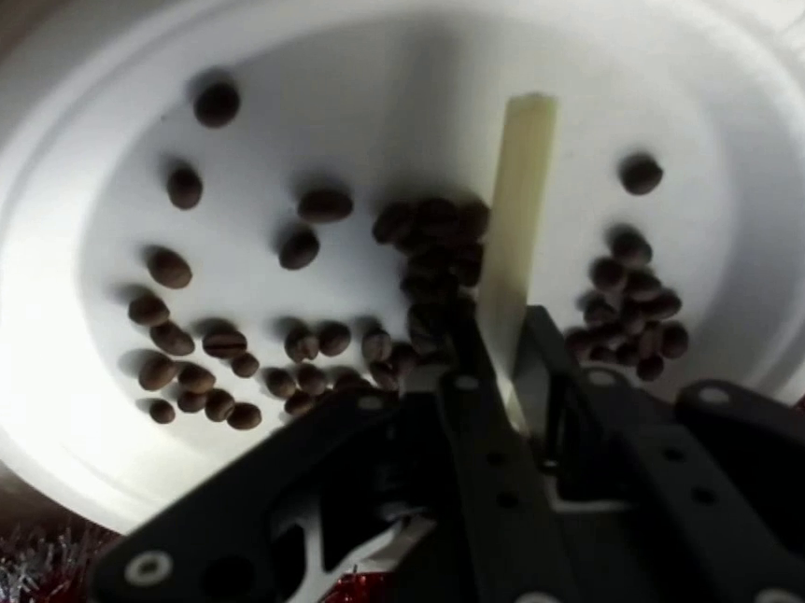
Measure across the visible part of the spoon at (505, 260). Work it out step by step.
True span ≈ 1.0 cm
Edge pixels: (484, 258), (532, 263)
Apparent span = √((532 - 484)² + (263 - 258)²) = 48 px
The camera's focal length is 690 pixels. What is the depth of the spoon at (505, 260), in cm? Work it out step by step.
Depth = focal length × true span / apparent span = 690 × 1.0 / 48 = 14.4 cm
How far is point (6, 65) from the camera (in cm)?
11.7
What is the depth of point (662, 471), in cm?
9.4
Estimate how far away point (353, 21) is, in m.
0.124
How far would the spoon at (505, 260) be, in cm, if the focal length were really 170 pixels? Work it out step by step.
Depth = focal length × true span / apparent span = 170 × 1.0 / 48 = 3.5 cm
